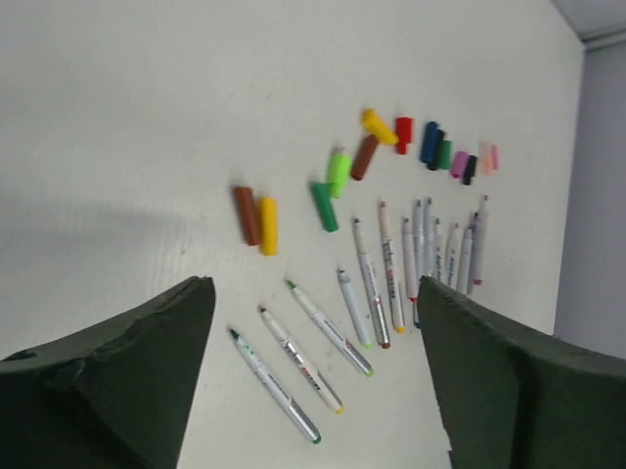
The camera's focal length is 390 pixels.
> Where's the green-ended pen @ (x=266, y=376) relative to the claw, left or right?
Left, no doubt.
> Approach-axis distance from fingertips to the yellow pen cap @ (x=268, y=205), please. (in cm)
10.9 centimeters.
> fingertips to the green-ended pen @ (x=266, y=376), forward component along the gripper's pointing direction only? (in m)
I'd say 0.022 meters.
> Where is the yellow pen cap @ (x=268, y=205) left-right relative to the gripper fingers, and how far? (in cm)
3.3 centimeters left or so.
